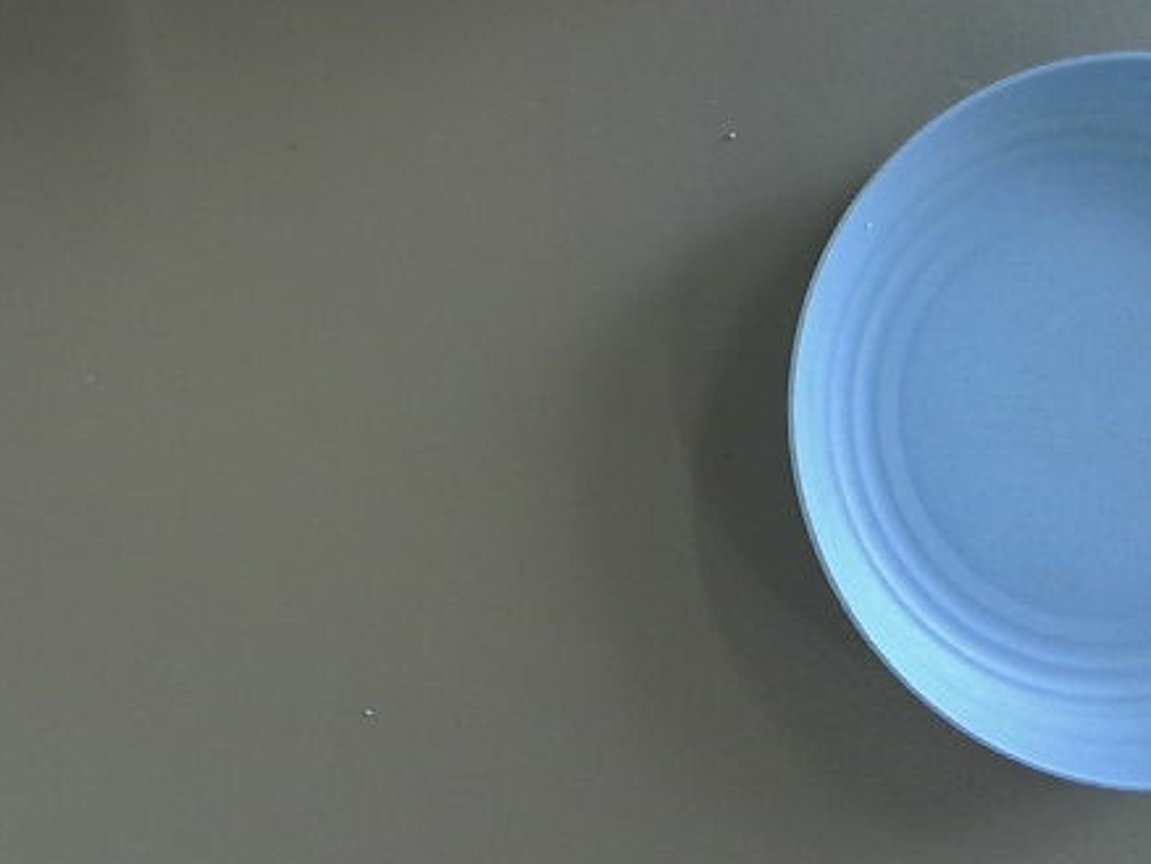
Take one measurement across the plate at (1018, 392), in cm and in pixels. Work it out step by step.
Real size ≈ 21.0 cm
Edge pixels: (1016, 77), (1016, 757)
Apparent size = 757 - 77 = 680 px
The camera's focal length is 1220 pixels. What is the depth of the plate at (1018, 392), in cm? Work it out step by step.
Distance from the camera = focal length · real size / apparent size = 1220 · 21.0 / 680 = 37.7 cm
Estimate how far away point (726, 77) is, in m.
0.405
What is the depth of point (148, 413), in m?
0.394
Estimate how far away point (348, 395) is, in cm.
39.5
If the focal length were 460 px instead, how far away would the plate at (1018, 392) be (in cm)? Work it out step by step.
Distance from the camera = focal length · real size / apparent size = 460 · 21.0 / 680 = 14.2 cm
